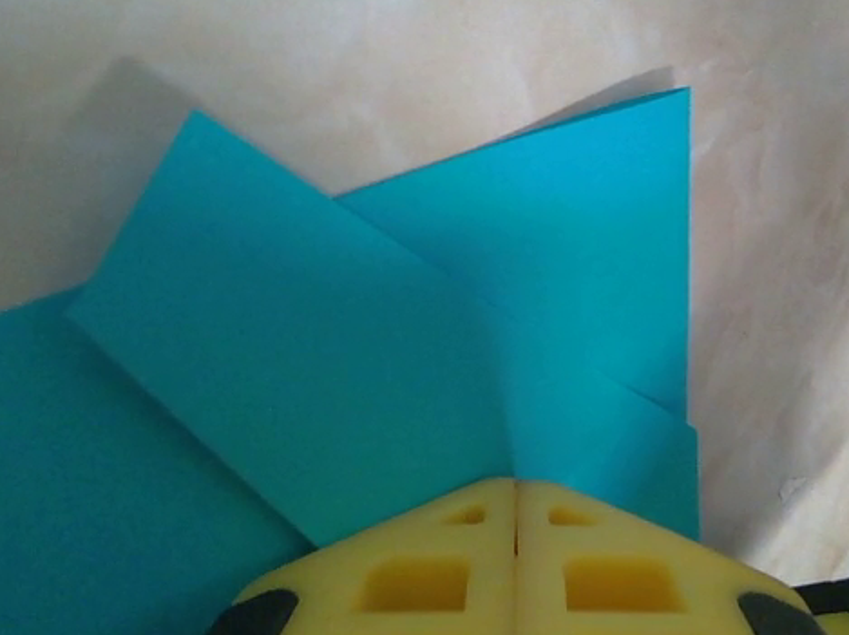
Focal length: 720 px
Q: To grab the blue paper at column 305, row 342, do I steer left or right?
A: left
